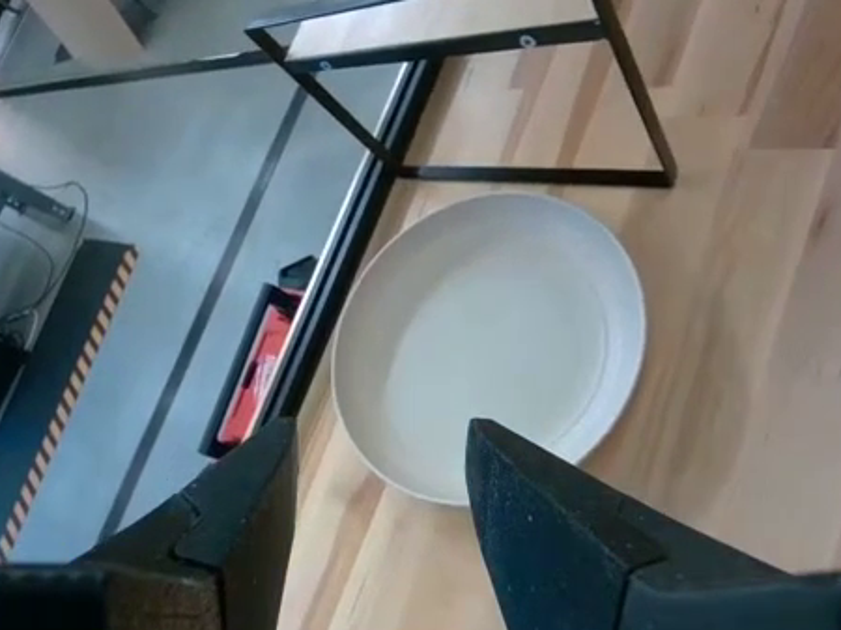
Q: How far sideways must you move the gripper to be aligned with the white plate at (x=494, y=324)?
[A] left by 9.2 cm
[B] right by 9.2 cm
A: [B]
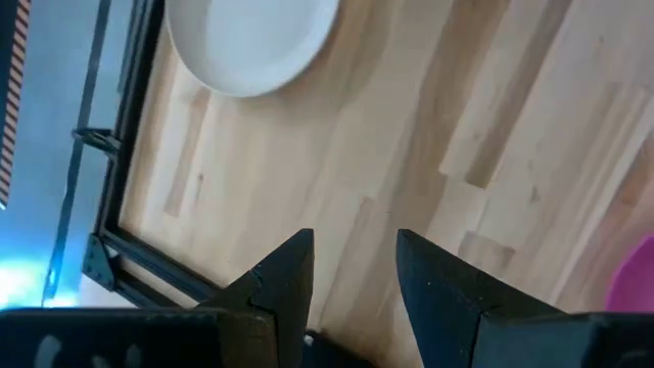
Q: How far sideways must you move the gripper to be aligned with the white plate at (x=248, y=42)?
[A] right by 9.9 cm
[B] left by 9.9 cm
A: [B]
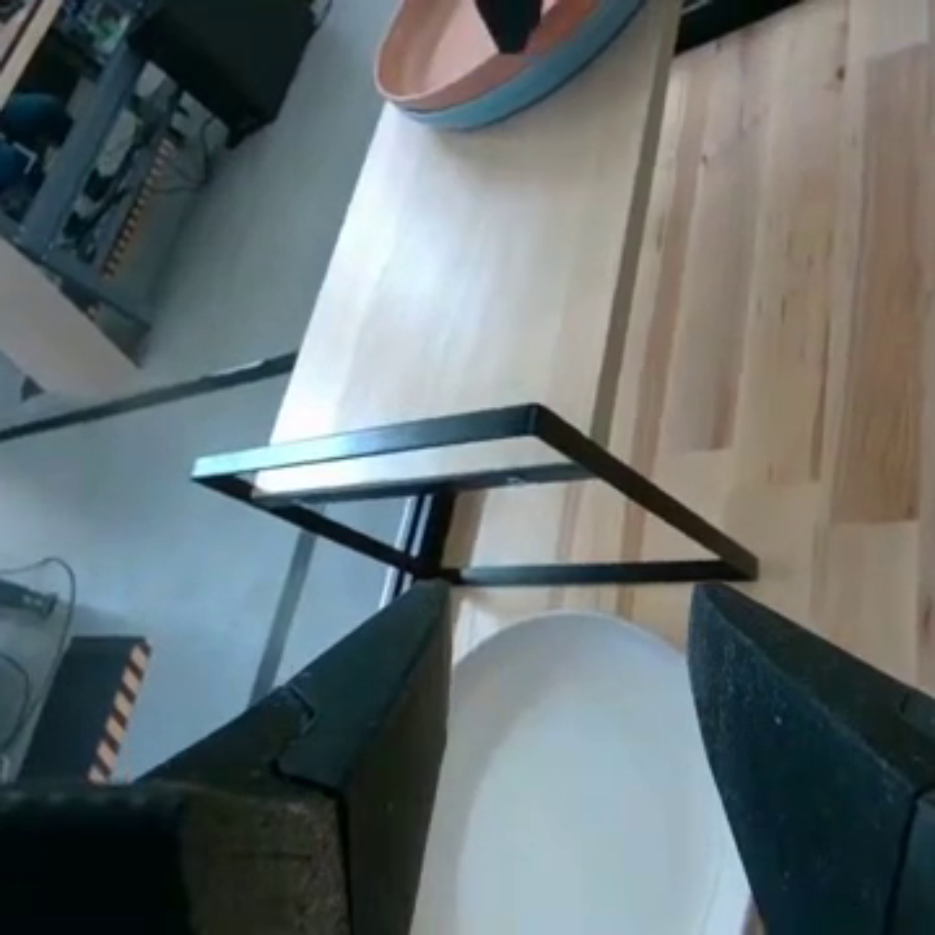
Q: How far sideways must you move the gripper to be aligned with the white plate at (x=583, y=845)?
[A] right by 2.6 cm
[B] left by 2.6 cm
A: [A]
